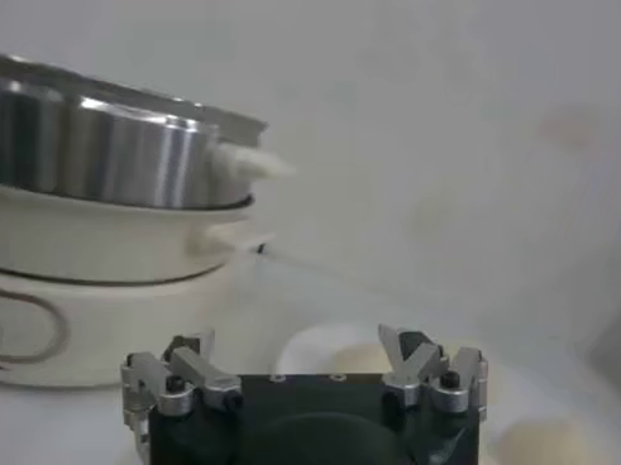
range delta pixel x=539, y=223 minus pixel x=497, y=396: 190 mm
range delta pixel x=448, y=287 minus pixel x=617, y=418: 171 mm
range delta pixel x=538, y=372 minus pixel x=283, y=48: -92 mm
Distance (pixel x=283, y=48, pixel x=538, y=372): 618 mm
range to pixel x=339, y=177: 708 mm
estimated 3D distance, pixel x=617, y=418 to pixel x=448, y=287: 267 mm
